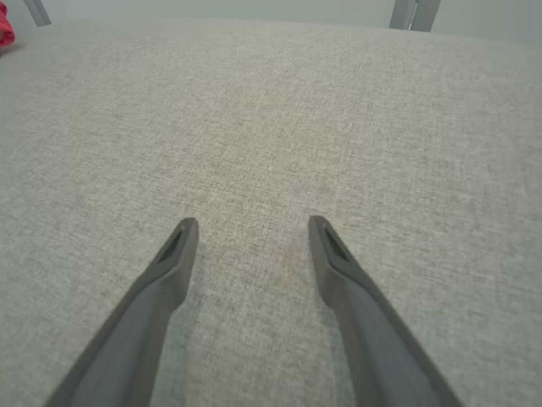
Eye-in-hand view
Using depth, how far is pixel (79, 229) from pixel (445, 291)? 15.0 cm.
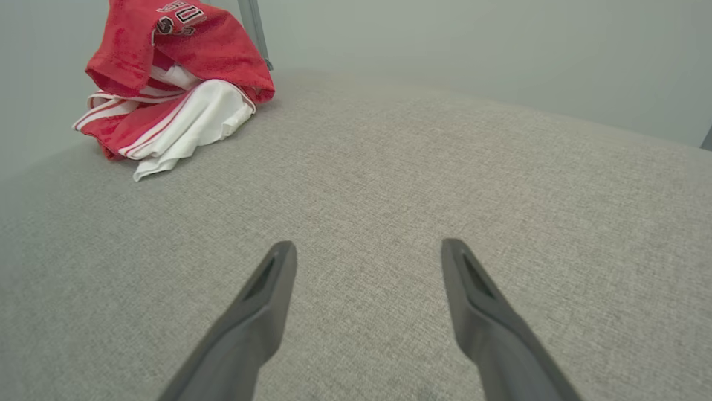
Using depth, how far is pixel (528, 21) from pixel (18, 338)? 70.6 cm.
